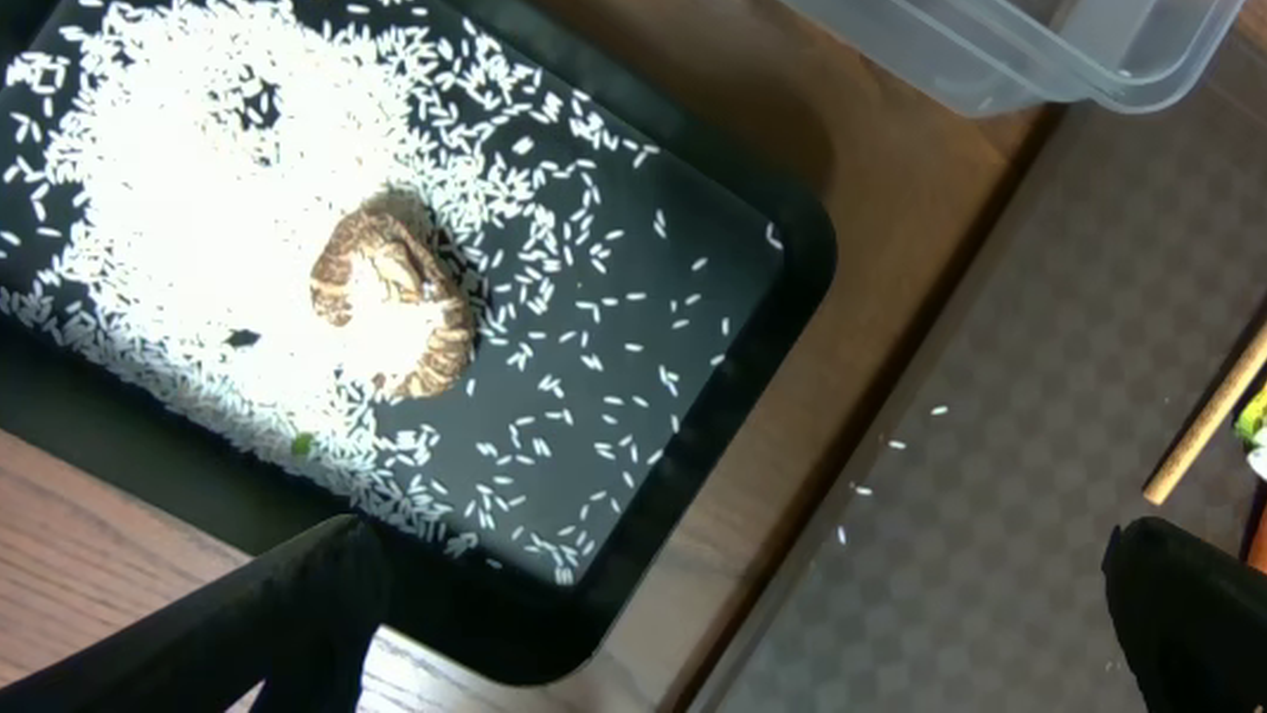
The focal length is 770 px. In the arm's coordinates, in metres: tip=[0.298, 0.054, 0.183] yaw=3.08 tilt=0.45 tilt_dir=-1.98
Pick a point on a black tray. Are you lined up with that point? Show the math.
Black tray: pixel (522, 628)
Where the gripper would land: (662, 362)
Error right in the picture ≈ -0.049 m
Error up in the picture ≈ -0.094 m
Picture right, in the arm's axes = (cos(yaw), sin(yaw)) = (cos(3.08), sin(3.08)) = (-0.998, 0.062)
Picture up, in the arm's axes = (-sin(yaw), cos(yaw)) = (-0.062, -0.998)
Move = error right × picture right + error up × picture up = -0.049 × (-0.998, 0.062) + (-0.094) × (-0.062, -0.998) = (0.055, 0.091) m
New position = tip + move = (0.298, 0.054) + (0.055, 0.091) = (0.353, 0.145) m
Distance to move = √(0.055² + 0.091²) = 0.106 m
Lined up (within 0.02 m)? 0.106 ≥ 0.02, so no
